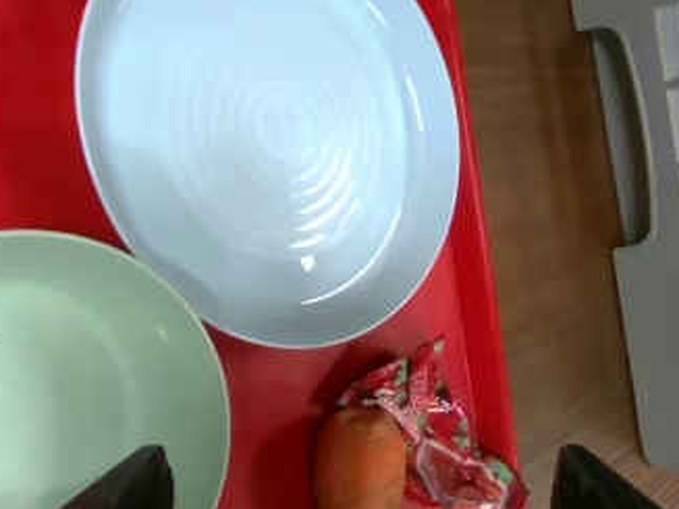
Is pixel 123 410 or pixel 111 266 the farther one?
pixel 123 410

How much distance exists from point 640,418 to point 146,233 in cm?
38.8

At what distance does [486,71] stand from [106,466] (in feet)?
0.949

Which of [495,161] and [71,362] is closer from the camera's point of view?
[71,362]

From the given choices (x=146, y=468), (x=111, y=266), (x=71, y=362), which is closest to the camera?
(x=146, y=468)

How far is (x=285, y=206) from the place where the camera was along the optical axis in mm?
288

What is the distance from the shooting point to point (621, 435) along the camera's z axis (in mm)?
465

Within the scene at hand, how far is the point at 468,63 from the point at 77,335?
0.846 feet

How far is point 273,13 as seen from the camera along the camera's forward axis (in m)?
0.287

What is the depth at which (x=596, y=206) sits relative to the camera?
460 millimetres

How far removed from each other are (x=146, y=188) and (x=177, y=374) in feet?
0.235

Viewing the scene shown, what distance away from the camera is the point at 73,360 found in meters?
0.228

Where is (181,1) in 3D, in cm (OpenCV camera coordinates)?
(-6.1, -9.8, 26.0)

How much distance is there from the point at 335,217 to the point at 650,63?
256 mm

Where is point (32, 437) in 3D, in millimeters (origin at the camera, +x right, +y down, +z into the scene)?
(-98, 59, 221)

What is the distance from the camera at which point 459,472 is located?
0.331m

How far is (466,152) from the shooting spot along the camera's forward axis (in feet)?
1.141

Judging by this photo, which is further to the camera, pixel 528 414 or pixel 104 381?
pixel 528 414

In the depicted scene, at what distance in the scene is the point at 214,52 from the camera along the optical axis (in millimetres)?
270

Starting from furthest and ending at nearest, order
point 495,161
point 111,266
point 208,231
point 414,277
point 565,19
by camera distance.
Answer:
point 565,19 > point 495,161 > point 414,277 > point 208,231 > point 111,266

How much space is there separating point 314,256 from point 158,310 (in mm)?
97

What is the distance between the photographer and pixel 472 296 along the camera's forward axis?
1.164 ft

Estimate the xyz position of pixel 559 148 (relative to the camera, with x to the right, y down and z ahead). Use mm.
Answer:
(144, -69, 433)
